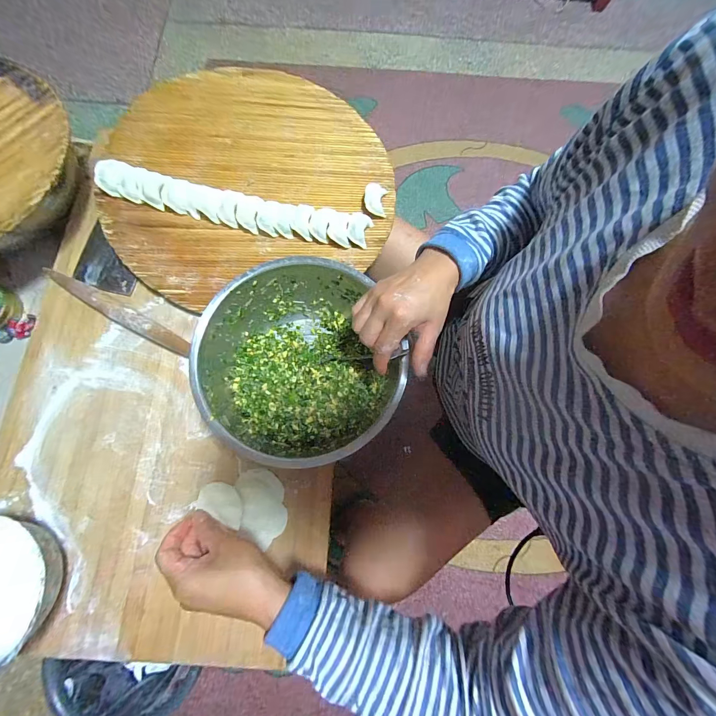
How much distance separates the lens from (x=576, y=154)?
26.4 centimetres

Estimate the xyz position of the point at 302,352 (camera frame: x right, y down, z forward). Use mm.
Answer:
(-77, -8, 445)

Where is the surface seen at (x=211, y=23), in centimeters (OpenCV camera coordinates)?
(-59.6, -135.9, 130.0)

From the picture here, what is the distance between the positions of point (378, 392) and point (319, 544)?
0.21 meters

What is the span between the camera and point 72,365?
17.84 inches

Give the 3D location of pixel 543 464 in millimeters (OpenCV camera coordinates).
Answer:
(142, 82, 244)

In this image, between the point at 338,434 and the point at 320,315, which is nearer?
the point at 338,434

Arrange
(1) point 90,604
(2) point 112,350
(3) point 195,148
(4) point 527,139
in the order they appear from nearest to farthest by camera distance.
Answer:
(1) point 90,604 → (2) point 112,350 → (3) point 195,148 → (4) point 527,139

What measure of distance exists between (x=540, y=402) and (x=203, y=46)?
1.83 metres

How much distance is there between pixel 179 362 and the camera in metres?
0.46

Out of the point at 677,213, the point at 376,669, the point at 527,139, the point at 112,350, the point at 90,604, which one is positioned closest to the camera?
the point at 677,213

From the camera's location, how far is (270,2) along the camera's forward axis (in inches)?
52.38

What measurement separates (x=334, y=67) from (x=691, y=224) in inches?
61.07

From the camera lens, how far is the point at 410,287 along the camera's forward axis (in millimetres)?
337

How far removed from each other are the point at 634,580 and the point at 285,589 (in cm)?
26.1

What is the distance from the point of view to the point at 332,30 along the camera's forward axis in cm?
133.5

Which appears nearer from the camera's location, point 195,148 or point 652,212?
point 652,212

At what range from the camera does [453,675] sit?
26.7cm

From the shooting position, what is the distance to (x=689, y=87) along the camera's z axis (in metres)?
0.18

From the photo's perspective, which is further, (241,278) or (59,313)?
(59,313)

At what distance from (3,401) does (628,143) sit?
75.5 centimetres

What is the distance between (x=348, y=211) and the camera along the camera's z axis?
511mm

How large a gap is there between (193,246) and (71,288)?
0.19 m
